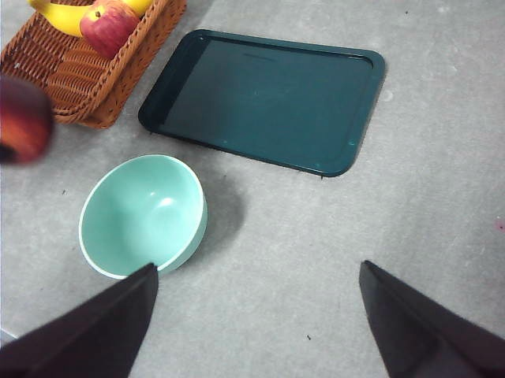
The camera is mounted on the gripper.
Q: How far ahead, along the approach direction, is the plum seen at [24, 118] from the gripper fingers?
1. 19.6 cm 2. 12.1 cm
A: 2. 12.1 cm
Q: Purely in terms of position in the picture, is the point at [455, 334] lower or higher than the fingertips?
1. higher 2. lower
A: 2. lower
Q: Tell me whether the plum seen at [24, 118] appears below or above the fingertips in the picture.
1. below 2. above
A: 2. above
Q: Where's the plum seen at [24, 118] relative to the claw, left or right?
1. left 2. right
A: 1. left
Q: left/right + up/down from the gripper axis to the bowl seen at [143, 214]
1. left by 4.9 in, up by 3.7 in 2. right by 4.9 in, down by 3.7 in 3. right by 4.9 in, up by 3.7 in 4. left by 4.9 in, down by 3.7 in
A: 4. left by 4.9 in, down by 3.7 in
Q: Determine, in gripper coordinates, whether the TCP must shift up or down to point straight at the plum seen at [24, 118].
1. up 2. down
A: 1. up
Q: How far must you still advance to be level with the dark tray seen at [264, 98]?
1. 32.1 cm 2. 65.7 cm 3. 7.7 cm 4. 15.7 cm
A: 1. 32.1 cm
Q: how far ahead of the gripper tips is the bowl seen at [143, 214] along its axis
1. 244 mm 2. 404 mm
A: 1. 244 mm
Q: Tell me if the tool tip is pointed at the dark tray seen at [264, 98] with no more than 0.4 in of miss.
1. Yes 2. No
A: 2. No
